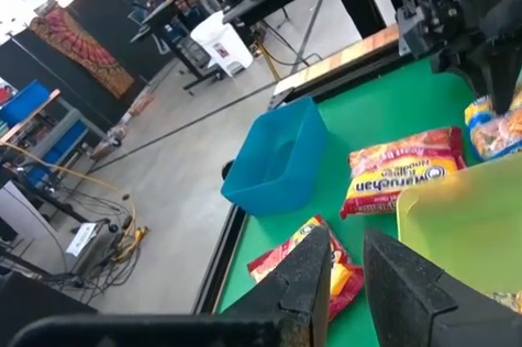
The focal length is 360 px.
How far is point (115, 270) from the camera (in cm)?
259.4
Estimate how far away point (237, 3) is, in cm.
106.0
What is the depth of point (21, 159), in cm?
267.5
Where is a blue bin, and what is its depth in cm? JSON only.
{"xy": [285, 137], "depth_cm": 64.1}
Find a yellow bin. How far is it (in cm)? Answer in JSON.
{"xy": [488, 220], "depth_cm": 33.7}
